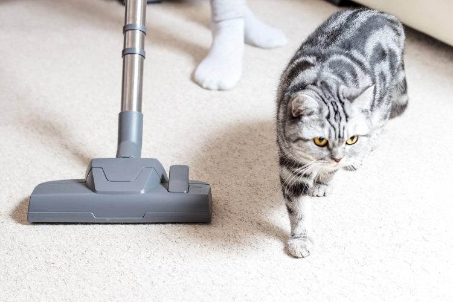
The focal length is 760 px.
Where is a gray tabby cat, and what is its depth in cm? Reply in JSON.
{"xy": [336, 106], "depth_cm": 102.4}
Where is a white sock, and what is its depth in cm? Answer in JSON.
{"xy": [223, 57], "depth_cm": 152.6}
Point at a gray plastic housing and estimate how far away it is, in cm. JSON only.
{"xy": [122, 195], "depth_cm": 108.1}
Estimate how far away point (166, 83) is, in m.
1.493
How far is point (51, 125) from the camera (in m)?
1.341
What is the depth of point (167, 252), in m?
1.074
